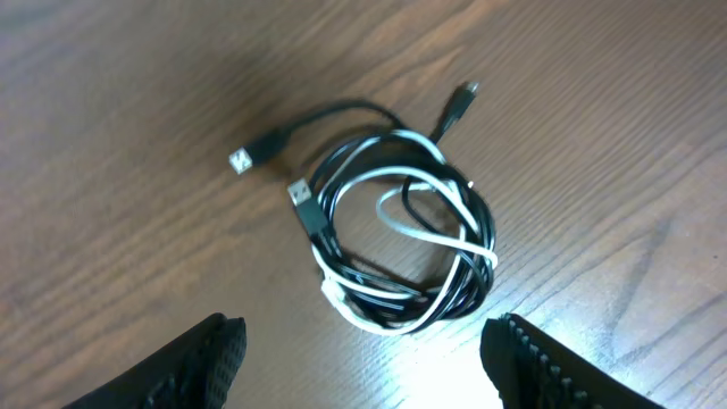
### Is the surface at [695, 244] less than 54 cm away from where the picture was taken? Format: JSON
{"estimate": true}

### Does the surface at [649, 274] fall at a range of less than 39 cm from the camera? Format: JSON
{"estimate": true}

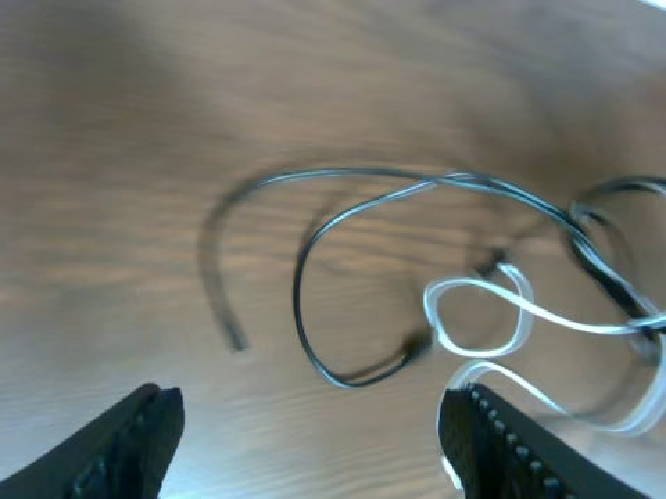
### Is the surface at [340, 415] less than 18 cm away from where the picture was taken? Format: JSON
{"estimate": false}

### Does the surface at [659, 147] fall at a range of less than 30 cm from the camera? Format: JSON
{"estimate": false}

